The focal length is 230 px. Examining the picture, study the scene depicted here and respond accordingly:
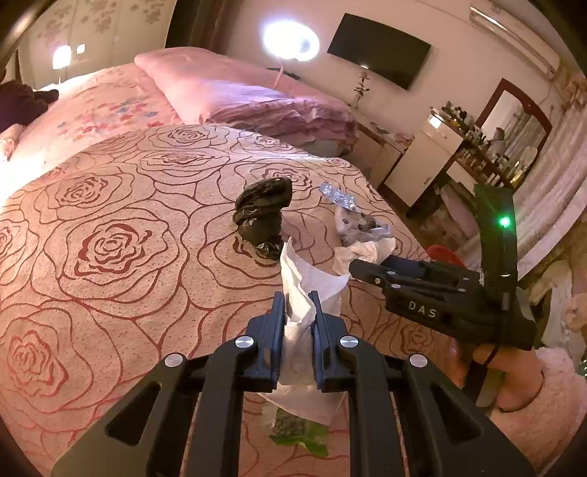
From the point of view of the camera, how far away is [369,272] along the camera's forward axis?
0.620 ft

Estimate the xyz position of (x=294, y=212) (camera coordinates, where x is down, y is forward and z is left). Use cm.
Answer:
(-3.7, 26.1, -0.1)

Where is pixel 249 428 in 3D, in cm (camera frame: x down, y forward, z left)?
(12.2, 11.2, 2.9)

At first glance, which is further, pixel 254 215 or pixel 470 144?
pixel 470 144

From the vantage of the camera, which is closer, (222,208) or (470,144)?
(222,208)

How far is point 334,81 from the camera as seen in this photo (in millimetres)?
1821

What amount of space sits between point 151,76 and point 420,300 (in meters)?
1.33

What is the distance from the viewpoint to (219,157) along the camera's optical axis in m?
0.28

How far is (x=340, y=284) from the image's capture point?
14.4 centimetres

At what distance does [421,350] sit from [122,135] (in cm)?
53.0

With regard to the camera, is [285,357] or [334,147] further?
[334,147]

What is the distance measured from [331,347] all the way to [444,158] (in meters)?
1.61

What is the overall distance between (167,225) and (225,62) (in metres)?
1.27

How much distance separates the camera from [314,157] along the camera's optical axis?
0.38m

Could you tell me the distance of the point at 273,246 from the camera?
0.637ft

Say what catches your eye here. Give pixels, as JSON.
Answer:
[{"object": "soft white paper tissue", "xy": [304, 290]}]

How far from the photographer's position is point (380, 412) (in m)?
0.04

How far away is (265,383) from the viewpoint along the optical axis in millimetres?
62
